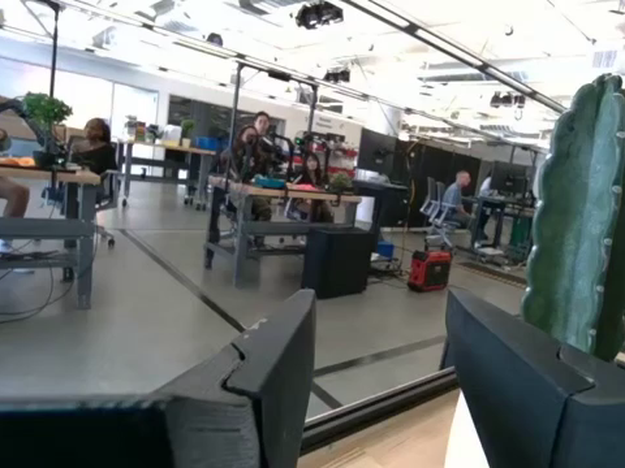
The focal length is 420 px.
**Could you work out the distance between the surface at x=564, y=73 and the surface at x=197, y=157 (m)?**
I get 4.324 m.

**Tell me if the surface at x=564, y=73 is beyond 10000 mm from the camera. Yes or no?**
No.

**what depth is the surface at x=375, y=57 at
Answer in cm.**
Around 504.9 cm.

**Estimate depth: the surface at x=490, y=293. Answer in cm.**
About 396.0 cm from the camera.

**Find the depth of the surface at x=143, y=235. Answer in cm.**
Close to 461.4 cm.

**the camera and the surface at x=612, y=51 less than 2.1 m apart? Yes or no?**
No.

